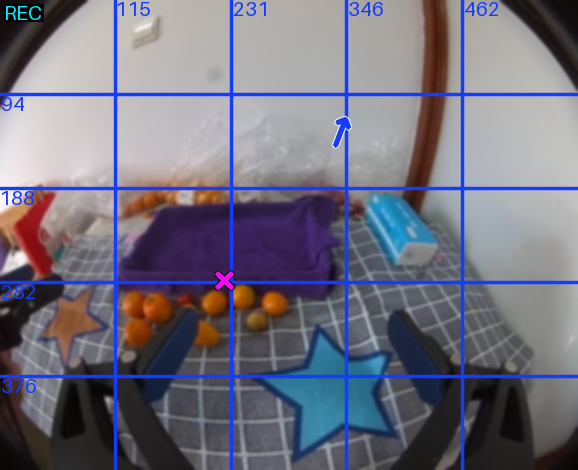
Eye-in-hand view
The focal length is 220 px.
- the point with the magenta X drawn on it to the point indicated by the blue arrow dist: 50 centimeters
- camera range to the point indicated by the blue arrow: 51 centimeters
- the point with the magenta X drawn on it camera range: 30 centimeters
